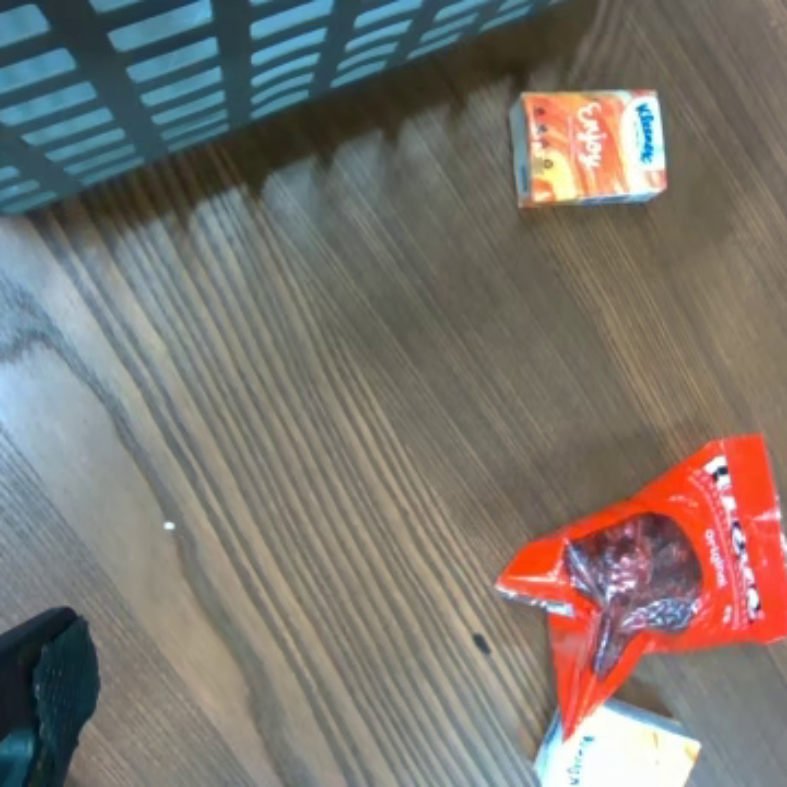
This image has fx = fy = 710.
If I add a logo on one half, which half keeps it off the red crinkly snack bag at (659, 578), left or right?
left
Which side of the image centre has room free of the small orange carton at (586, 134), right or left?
left
